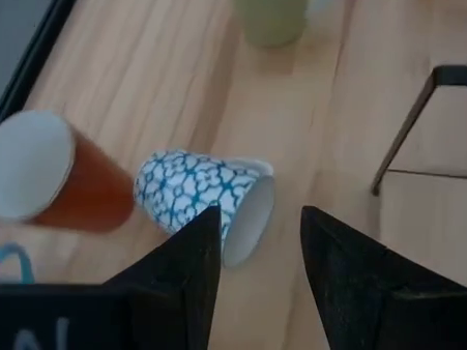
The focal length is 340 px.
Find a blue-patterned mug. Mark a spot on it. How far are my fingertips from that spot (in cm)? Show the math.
Where the fingertips would meet: pixel (267, 225), depth ≈ 11.0 cm
Blue-patterned mug: pixel (186, 180), depth ≈ 25.8 cm
Ahead = object depth − fingertip depth = 25.8 − 11.0 = 14.8 cm
Right of the fingertips ≈ -4.8 cm
Down from the fingertips ≈ -0.8 cm
Total distance = √(ahead² + right² + down²) = √(14.8² + (-4.8)² + (-0.8)²) = 15.6 cm
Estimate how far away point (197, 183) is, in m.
0.254
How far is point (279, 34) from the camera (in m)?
0.372
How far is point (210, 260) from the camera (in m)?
0.081
